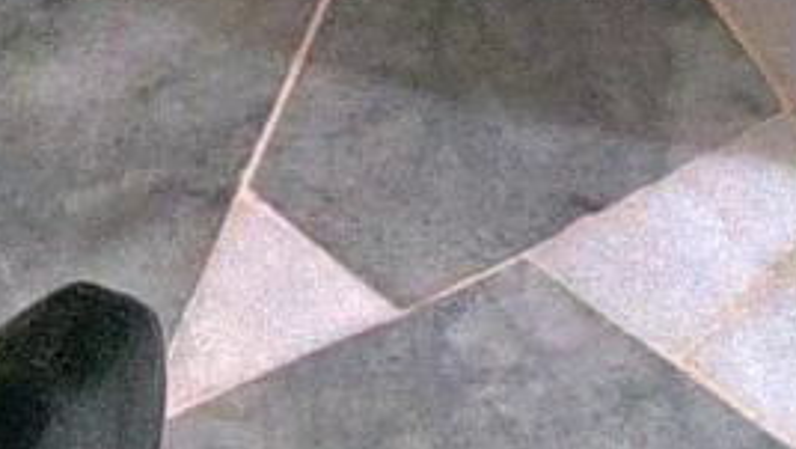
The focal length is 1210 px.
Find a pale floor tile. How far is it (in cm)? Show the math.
Position in the image: (274, 301)
Edge pixels: (224, 226), (284, 362)
Size in the image = sqrt((284 - 224)**2 + (362 - 226)**2) = 149 px
Physical size ~ 8.0 cm
Distance from the camera = focal length * physical size / size in the image = 1210 * 8.0 / 149 = 65.0 cm
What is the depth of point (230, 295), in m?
0.64
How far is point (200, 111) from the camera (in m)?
0.65
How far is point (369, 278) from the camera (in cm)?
64.7
